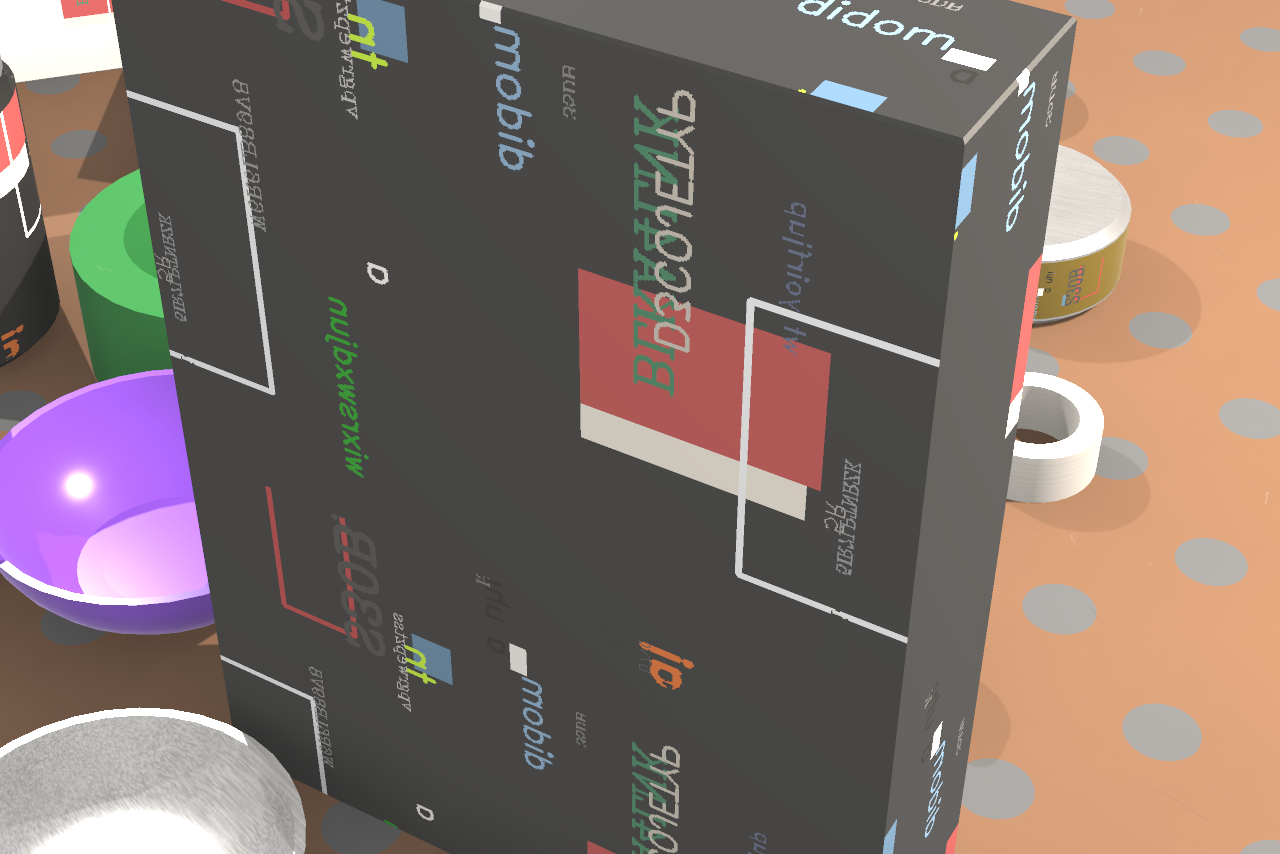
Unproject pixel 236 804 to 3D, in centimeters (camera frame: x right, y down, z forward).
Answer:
(-11.3, 10.6, 59.5)

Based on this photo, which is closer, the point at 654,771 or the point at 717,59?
the point at 717,59

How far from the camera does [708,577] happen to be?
0.474 metres

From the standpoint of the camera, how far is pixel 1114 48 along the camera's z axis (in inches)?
37.80

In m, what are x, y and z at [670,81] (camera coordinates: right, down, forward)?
(0.006, -0.066, 0.402)

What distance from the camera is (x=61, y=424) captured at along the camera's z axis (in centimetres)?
69.4

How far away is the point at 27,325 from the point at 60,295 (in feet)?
0.142

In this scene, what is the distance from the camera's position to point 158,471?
2.324ft

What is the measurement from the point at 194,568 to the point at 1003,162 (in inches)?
14.29

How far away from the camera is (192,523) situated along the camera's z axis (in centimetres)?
69.7

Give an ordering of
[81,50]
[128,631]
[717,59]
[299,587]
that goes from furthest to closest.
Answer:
[81,50] > [128,631] > [299,587] > [717,59]

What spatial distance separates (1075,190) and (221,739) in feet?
1.278

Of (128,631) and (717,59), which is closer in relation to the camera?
(717,59)

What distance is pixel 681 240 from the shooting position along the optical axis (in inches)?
16.64

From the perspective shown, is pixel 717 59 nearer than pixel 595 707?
Yes

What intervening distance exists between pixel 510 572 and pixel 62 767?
17.3 cm

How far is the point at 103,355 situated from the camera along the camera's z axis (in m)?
0.744

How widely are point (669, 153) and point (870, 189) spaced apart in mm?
43

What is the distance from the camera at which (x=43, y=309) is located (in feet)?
2.528

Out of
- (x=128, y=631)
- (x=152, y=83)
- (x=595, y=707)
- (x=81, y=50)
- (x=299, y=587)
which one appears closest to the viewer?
(x=152, y=83)

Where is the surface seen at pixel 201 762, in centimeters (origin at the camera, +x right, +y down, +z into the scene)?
(-12.5, 9.5, 60.3)

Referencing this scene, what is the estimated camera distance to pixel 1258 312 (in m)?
0.800

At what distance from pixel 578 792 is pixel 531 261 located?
161mm
